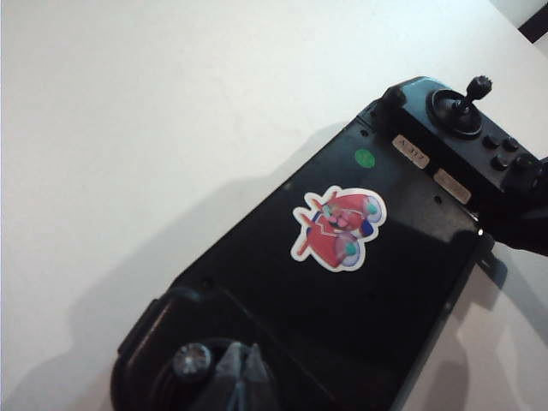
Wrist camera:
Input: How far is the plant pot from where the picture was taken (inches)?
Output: I can't spot any plant pot.
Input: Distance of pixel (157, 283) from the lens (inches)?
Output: About 5.8 inches.
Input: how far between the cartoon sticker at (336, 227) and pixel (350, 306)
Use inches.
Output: About 1.2 inches.
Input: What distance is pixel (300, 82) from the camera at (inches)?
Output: About 8.6 inches.
